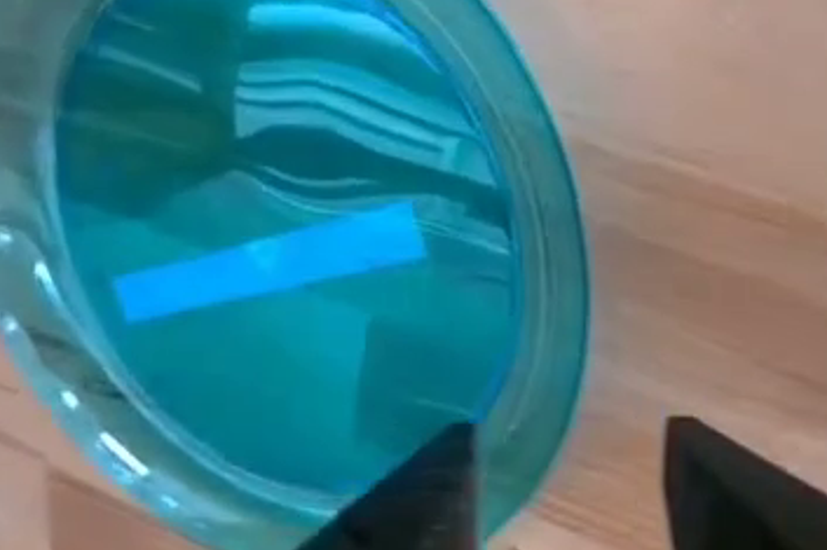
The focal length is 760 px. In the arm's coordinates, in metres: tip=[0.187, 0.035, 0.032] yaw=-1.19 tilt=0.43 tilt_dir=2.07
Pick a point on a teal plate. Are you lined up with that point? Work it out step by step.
Teal plate: pixel (265, 190)
Spot straight below the gripper: (650, 338)
Error right in the picture ≈ -0.085 m
Error up in the picture ≈ 0.021 m
Picture right, in the arm's axes = (cos(yaw), sin(yaw)) = (cos(-1.19), sin(-1.19)) = (0.372, -0.928)
Picture up, in the arm's axes = (-sin(yaw), cos(yaw)) = (0.928, 0.372)
Move = error right · picture right + error up · picture up = -0.085 · (0.372, -0.928) + 0.021 · (0.928, 0.372) = (-0.012, 0.087) m
Target = tip + move = (0.187, 0.035) + (-0.012, 0.087) = (0.175, 0.122) m
Length of the move = √((-0.012)² + 0.087²) = 0.088 m
Lined up (within 0.02 m)? 0.088 ≥ 0.02, so no
